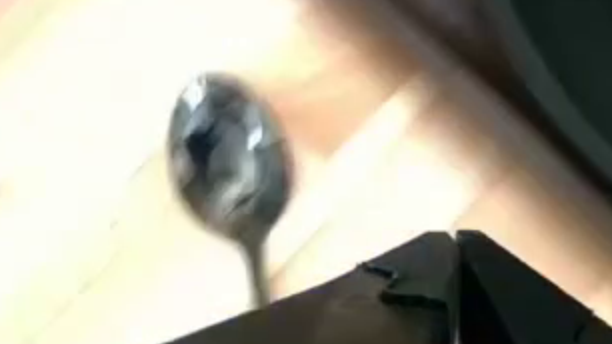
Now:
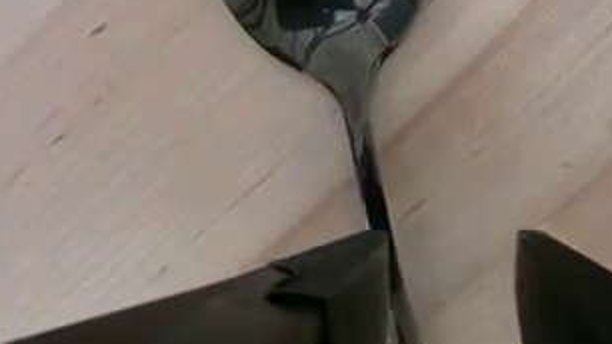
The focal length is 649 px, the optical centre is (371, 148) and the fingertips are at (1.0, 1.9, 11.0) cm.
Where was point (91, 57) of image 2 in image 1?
[110, 237]
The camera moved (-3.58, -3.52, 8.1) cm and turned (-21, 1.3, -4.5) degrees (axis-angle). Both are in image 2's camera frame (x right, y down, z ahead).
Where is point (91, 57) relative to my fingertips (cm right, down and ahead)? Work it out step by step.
Same point in image 1: (110, 237)
Lens distortion: small
Corrected for the turn = (110, 237) rotated by (21, -1.3, 4.5) degrees = (89, -27)
Shift in y = -27 - 57 = -84 px
Pixels from centre = -27 - 148 = -175 px
Depth = (focal length * move down - pixels from centre * move ahead) / shift = (649 * (-3.52) - (-175) * 8.1) / (-84) = (-2284.48 - (-1417.5)) / (-84) = -866.98 / (-84) = 10.3 cm
Right of the camera = (x - centre x) * depth / focal length = (91 - 371) * 10.3 / 649 = -4.4 cm
Down from the camera = (y - centre y) * depth / focal length = (57 - 148) * 10.3 / 649 = -1.4 cm
Offset = (right, down, depth) - fingertips = (-4.4, -1.4, 10.3) - (1.0, 1.9, 11.0) = (-5.4, -3.3, -0.7) cm
If I closed now, would that point be between the fingertips? no
